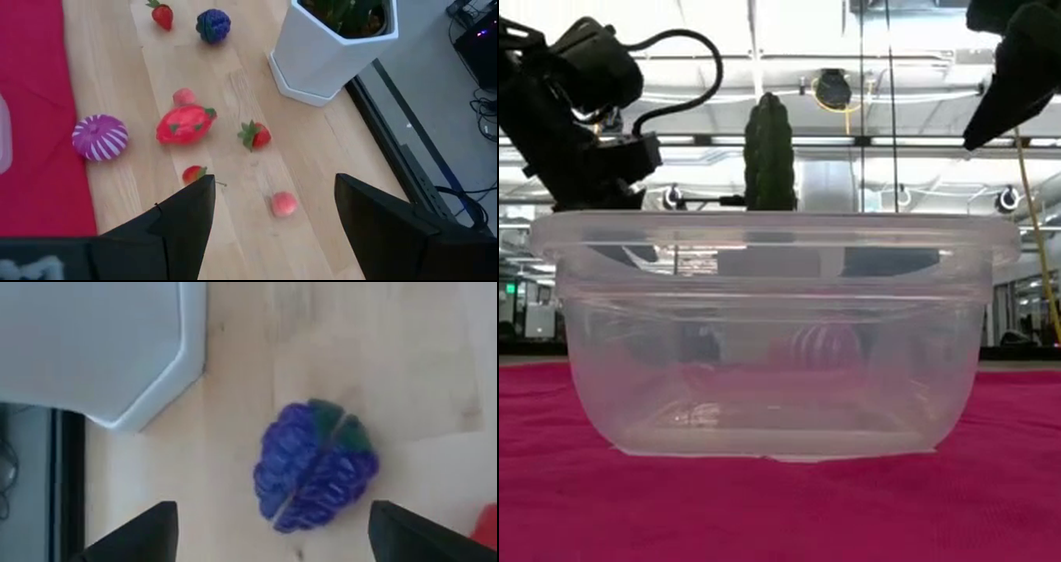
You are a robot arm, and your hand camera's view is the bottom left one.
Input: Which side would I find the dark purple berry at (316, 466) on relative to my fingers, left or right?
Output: Right
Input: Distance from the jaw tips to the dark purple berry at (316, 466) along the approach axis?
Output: About 51mm
